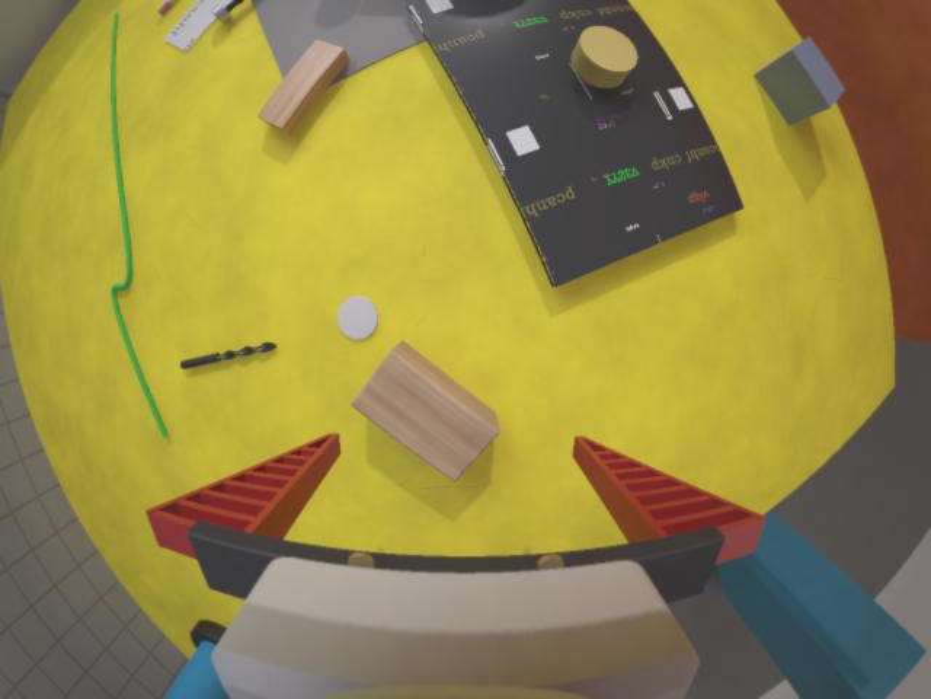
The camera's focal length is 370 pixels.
Left/right offset of the book at x=578, y=133 with respect to the end effector? -> 2.6 in to the right
How much approach distance remains between the fingertips and the coin at x=357, y=318? -> around 2.9 in
Q: in the end effector's frame, how should the end effector translate to align with the cylinder at x=604, y=57? -> 3.2 in to the right, 7.6 in up
